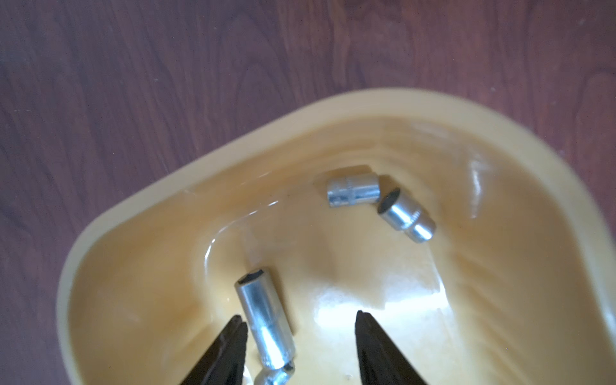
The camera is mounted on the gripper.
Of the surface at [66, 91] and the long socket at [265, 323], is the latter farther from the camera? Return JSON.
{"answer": false}
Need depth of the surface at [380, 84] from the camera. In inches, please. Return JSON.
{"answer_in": 4.3}
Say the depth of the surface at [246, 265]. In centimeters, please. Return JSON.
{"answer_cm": 13.4}
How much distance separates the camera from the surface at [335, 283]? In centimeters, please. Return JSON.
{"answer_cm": 12.4}
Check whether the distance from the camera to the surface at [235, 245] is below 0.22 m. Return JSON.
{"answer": true}
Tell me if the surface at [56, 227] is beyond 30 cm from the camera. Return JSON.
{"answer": false}
